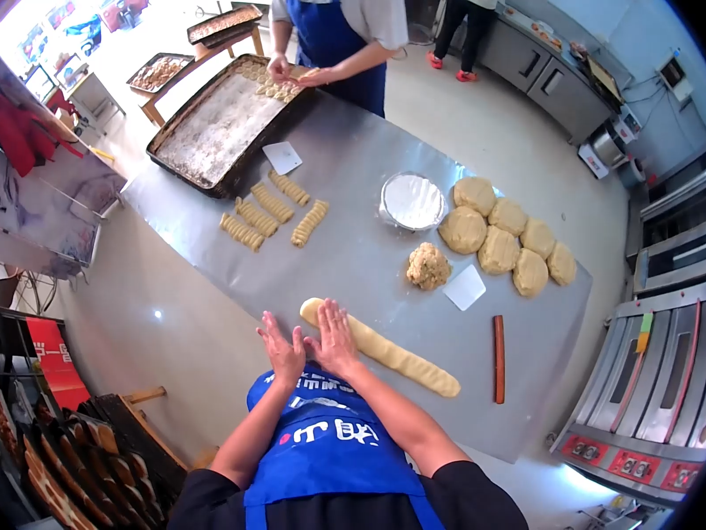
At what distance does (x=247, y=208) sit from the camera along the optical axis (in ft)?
2.464

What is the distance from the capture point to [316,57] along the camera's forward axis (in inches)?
29.18

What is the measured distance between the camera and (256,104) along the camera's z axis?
2.689ft

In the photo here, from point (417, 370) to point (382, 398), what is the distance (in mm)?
199

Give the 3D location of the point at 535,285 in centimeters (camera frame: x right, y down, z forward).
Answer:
(58.7, 6.7, 73.4)

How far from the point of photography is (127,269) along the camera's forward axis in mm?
1459

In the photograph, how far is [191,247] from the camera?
730 mm

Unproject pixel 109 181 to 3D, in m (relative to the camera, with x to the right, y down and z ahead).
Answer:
(-1.771, -0.609, 1.322)

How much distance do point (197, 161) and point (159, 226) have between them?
251mm

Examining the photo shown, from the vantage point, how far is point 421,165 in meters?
0.856

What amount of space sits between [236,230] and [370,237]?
1.285 ft

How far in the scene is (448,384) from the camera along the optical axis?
2.176 feet

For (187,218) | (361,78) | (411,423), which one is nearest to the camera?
(411,423)

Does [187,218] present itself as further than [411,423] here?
Yes

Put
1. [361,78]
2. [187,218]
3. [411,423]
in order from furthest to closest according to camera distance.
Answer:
1. [361,78]
2. [187,218]
3. [411,423]

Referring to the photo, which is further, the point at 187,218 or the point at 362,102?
the point at 362,102

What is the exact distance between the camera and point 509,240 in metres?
0.761

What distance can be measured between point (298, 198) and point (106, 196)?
1835mm

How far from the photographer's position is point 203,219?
0.756m

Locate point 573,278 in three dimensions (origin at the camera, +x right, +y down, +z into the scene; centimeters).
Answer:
(79.1, 5.1, 73.9)

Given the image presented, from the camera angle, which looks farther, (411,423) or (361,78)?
(361,78)

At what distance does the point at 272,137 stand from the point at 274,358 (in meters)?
0.691

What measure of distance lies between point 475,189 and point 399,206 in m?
0.264
